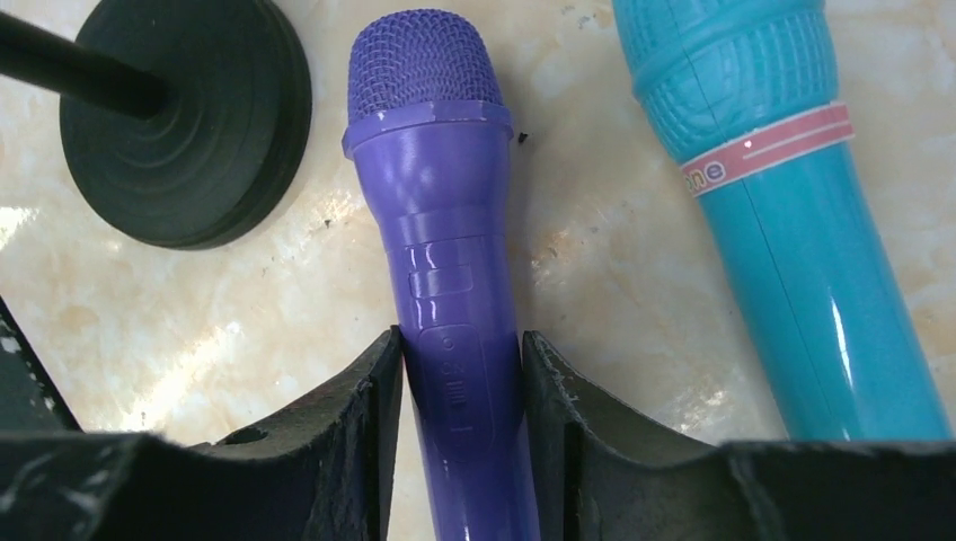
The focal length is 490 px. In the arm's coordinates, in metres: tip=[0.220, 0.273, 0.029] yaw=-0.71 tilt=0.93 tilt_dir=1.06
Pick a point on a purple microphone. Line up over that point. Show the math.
Purple microphone: at (430, 132)
Where the gripper would land: (465, 341)
Gap right in the picture ≈ -0.001 m
Gap up in the picture ≈ 0.055 m
Picture right, in the arm's axes = (cos(yaw), sin(yaw)) = (cos(-0.71), sin(-0.71)) = (0.758, -0.652)
Picture up, in the arm's axes = (-sin(yaw), cos(yaw)) = (0.652, 0.758)
Move = gap right × picture right + gap up × picture up = -0.001 × (0.758, -0.652) + 0.055 × (0.652, 0.758) = (0.035, 0.042) m
Goal = tip + move = (0.220, 0.273) + (0.035, 0.042) = (0.255, 0.315) m
Length of the move = √(0.035² + 0.042²) = 0.055 m
Lined up to begin with (within 0.02 m)? 0.055 ≥ 0.02, so no
